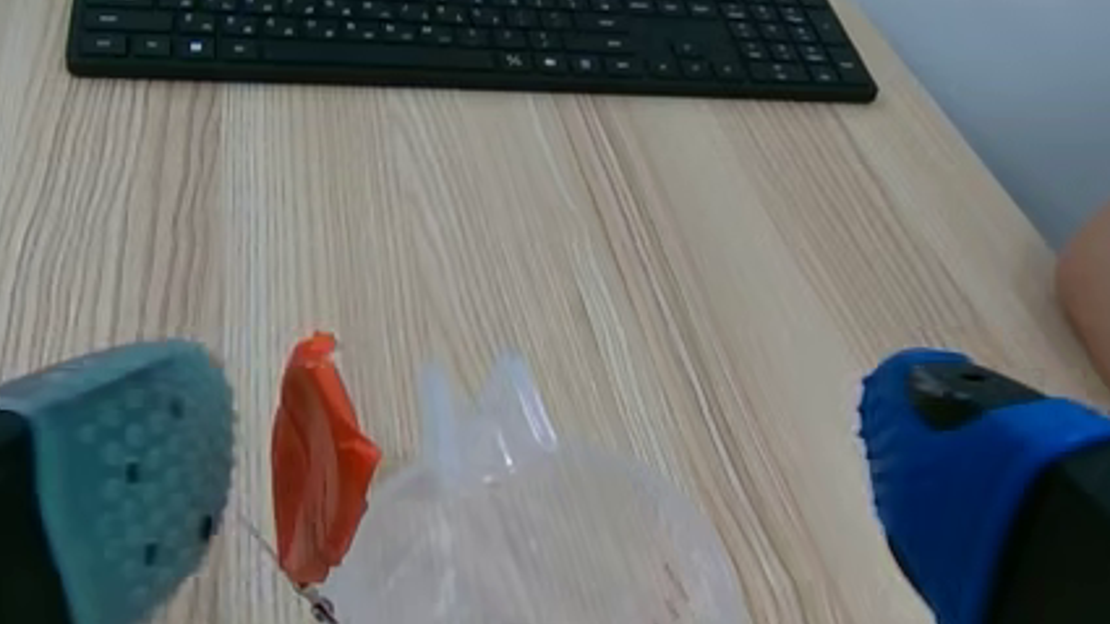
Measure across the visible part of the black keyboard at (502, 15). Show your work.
Physical size ≈ 40.6 cm
Endpoints: (75, 2), (842, 27)
Size in pixels = √((842 - 75)² + (27 - 2)²) = 767 px
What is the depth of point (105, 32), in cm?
46.8
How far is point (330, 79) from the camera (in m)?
0.49
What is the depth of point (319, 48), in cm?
49.2
